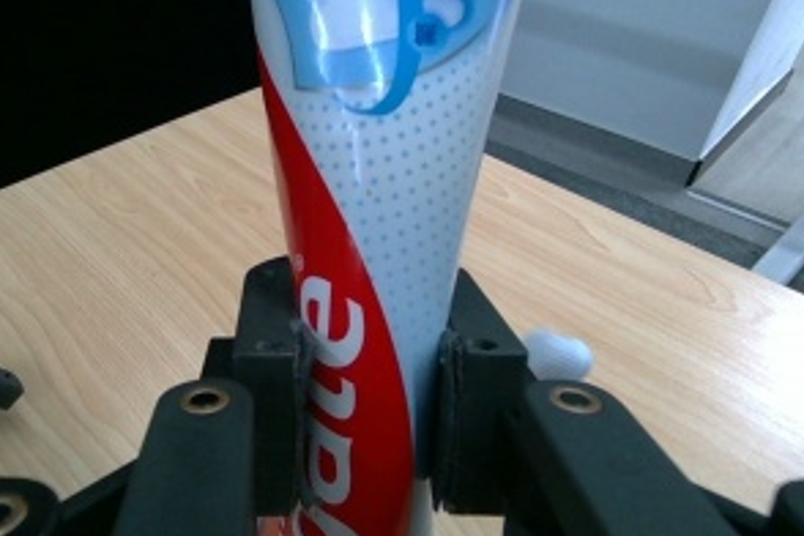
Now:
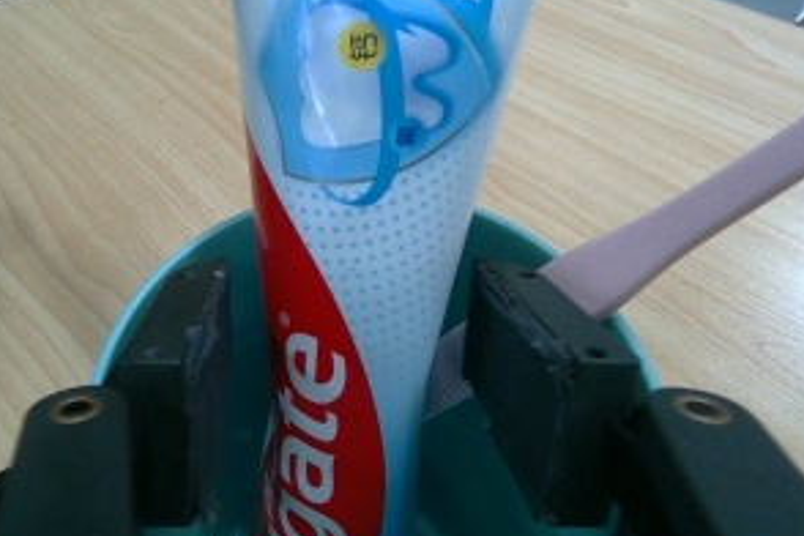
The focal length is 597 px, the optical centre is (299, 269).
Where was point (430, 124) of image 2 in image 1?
moved
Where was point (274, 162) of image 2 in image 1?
moved
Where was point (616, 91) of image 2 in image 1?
[493, 268]
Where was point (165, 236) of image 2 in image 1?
[155, 385]
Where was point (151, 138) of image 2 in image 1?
[145, 304]
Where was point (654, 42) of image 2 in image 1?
[524, 228]
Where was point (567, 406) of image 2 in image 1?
on the gripper
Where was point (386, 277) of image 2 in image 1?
moved
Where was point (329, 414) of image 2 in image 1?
moved
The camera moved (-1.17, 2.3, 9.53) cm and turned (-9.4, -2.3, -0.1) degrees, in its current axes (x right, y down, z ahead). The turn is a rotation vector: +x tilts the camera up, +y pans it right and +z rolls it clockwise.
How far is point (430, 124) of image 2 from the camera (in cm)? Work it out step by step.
Same point in image 1: it moved, so can't triangulate
Depth ≈ 7.7 cm
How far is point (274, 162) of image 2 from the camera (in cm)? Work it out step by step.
Same point in image 1: it moved, so can't triangulate
Depth ≈ 7.0 cm
